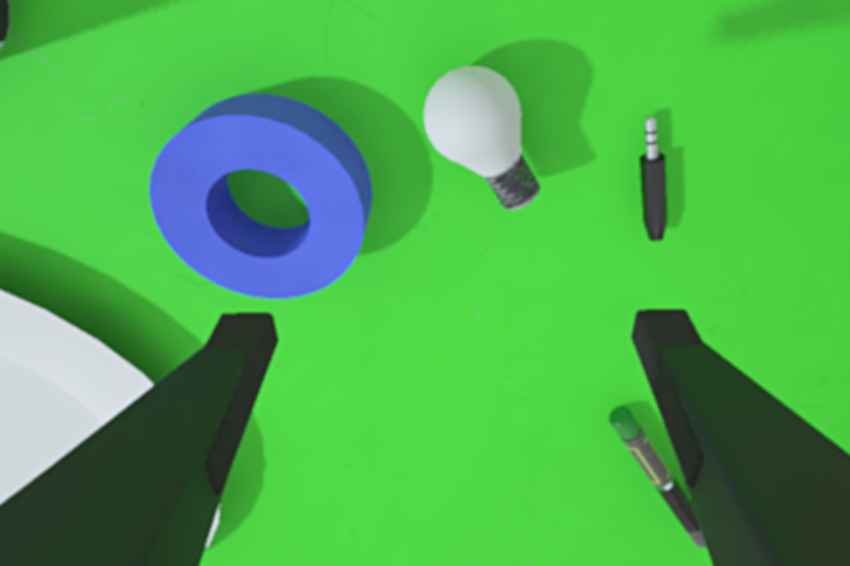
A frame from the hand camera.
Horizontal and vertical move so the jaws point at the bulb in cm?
0.7 centimeters to the right / 0.8 centimeters up
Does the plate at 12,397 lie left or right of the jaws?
left
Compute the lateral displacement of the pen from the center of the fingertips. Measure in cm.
8.8 centimeters to the right
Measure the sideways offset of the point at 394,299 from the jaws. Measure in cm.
2.4 centimeters to the left
